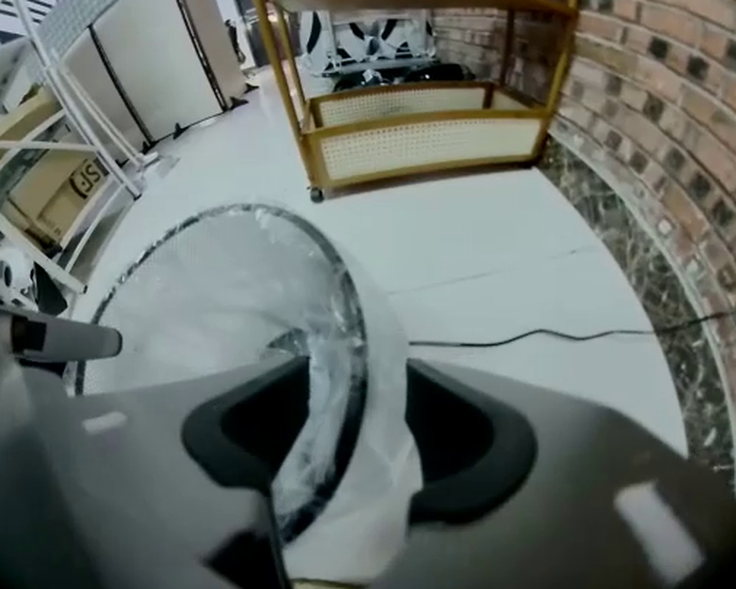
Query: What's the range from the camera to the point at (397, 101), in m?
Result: approx. 0.521 m
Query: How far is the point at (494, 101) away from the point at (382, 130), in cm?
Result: approx. 51.2 cm
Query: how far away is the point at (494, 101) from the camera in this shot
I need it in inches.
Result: approx. 20.0 in
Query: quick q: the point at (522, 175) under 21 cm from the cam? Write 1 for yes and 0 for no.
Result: 0
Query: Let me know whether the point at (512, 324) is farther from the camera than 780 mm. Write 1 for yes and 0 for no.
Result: 0
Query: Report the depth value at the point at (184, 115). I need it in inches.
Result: approx. 42.9 in
